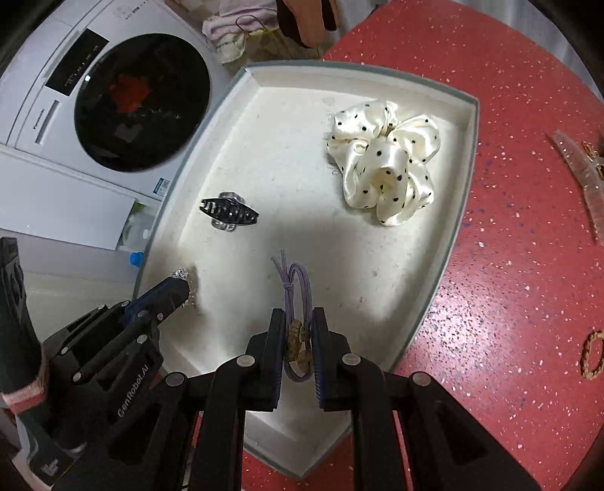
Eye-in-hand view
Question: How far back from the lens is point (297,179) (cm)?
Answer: Point (297,179) sits about 16.4 cm away.

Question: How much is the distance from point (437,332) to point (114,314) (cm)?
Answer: 21.8 cm

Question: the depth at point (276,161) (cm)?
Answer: Depth: 17.3 cm.

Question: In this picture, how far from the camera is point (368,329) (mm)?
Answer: 135 mm.

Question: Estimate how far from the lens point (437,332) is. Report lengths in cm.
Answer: That's 12.2 cm.

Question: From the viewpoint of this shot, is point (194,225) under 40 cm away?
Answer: yes

